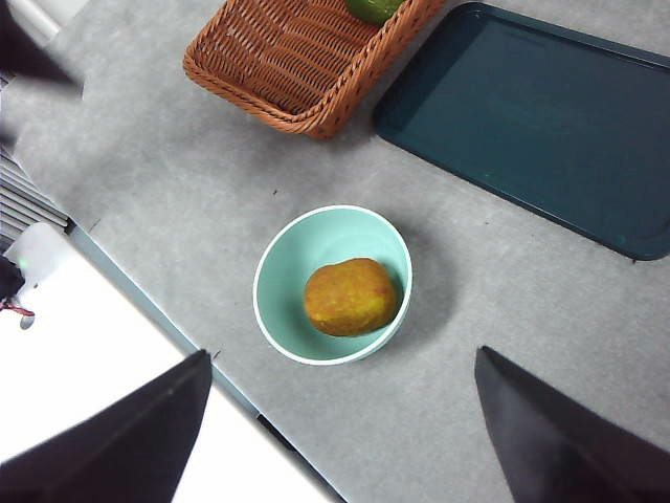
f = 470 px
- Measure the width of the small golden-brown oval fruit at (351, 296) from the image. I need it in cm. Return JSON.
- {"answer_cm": 6.8}
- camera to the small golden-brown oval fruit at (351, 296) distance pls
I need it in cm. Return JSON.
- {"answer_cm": 33.6}
